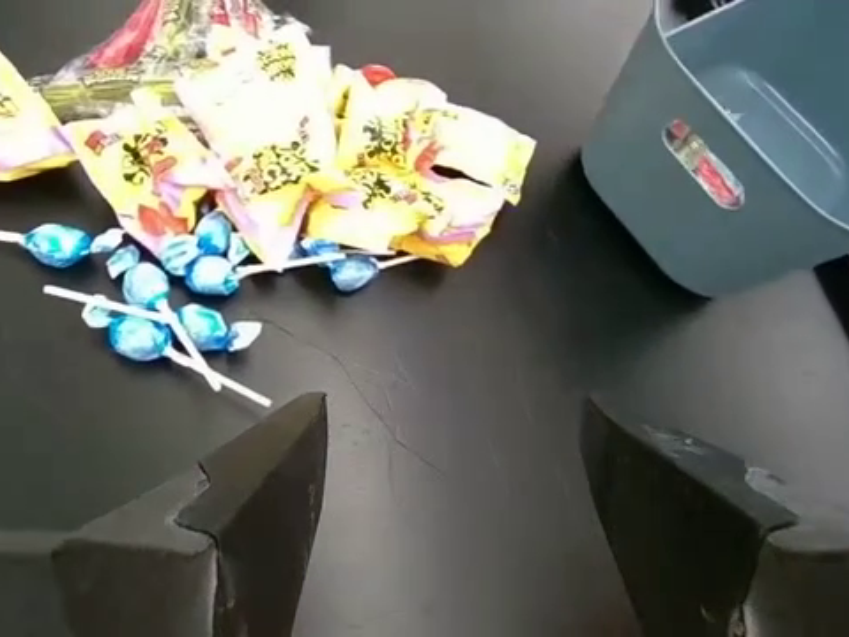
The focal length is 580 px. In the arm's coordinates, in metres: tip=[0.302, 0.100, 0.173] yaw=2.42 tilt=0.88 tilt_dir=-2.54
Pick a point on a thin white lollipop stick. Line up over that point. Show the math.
Thin white lollipop stick: pixel (181, 360)
Where the gripper would land: (314, 536)
Gap right in the image ≈ -0.068 m
Gap up in the image ≈ 0.072 m
Image right, in the arm's axes = (cos(yaw), sin(yaw)) = (cos(2.42), sin(2.42)) = (-0.751, 0.661)
Image up, in the arm's axes = (-sin(yaw), cos(yaw)) = (-0.661, -0.751)
Move = gap right · image right + gap up · image up = -0.068 · (-0.751, 0.661) + 0.072 · (-0.661, -0.751) = (0.003, -0.099) m
Goal = tip + move = (0.302, 0.100) + (0.003, -0.099) = (0.305, 0.001) m
Distance to move = √(0.003² + (-0.099)²) = 0.099 m
Lined up before the move (within 0.02 m)? 0.099 ≥ 0.02, so no
